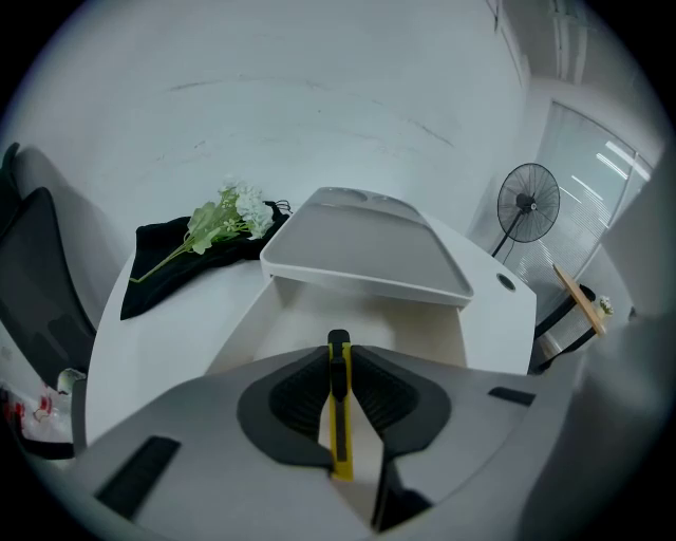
### How far into the scene is the point at [413, 212], counting from the camera (mm)?
about 265 mm

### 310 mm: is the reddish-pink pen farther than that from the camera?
not in frame

